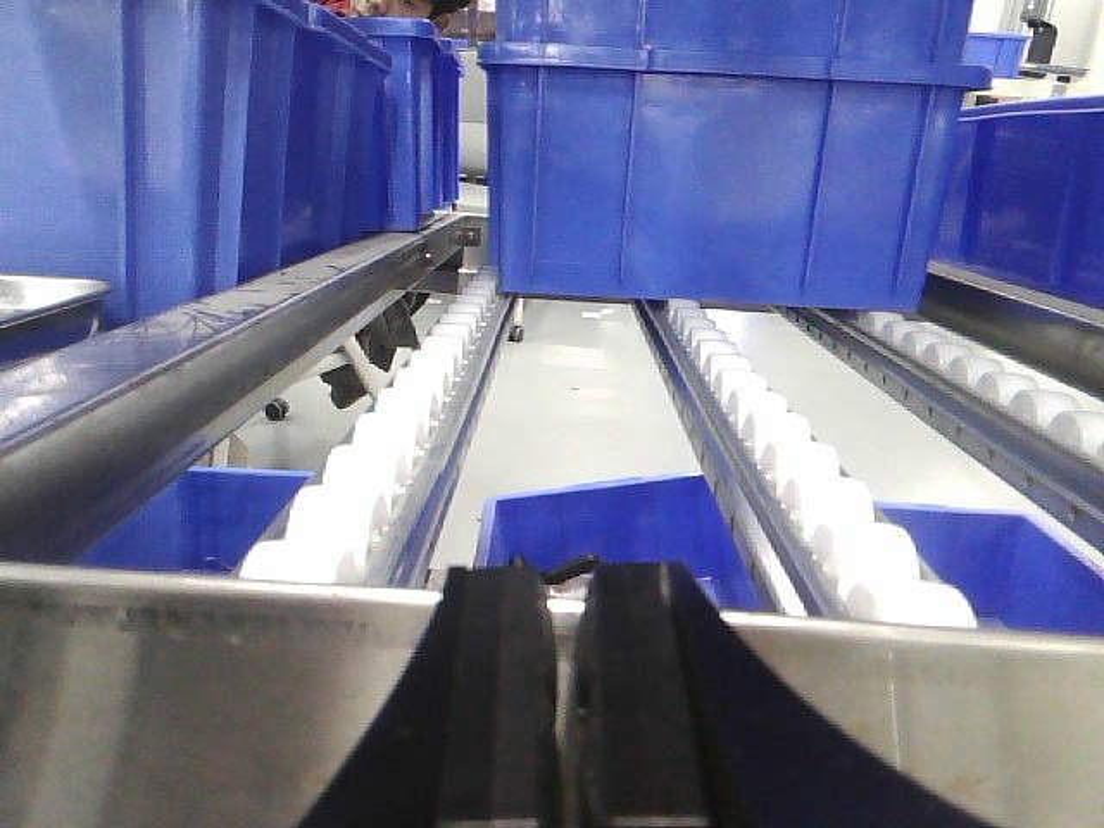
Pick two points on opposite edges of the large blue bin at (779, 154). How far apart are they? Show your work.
Actual size ≈ 33.1 cm
Endpoints: (492, 154), (947, 154)
Size in pixels = 947 - 492 = 455 px
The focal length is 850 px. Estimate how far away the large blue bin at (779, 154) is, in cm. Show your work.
Distance = focal length × actual size / size in pixels = 850 × 33.1 / 455 = 61.8 cm
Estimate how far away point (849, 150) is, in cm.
61.1
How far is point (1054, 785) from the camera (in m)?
0.16
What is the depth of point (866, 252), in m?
0.65
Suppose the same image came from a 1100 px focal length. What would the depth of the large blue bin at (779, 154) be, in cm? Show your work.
Distance = focal length × actual size / size in pixels = 1100 × 33.1 / 455 = 80.0 cm
